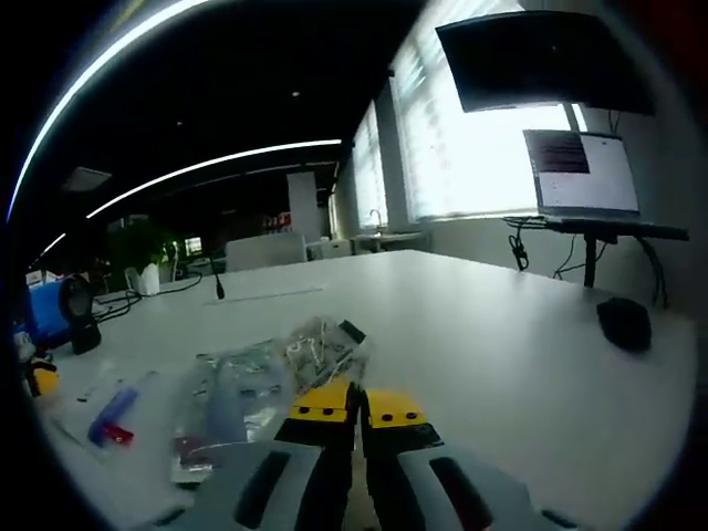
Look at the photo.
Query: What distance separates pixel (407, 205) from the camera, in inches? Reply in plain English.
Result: The distance between the lens and pixel (407, 205) is 82.6 in.
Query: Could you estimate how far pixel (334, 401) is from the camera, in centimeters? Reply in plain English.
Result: From the viewpoint of this photo, pixel (334, 401) is 8.6 cm away.
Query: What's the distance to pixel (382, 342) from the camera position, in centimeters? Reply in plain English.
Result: The z-distance from the camera to pixel (382, 342) is 23.0 cm.
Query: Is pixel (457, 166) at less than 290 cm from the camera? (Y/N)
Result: Y
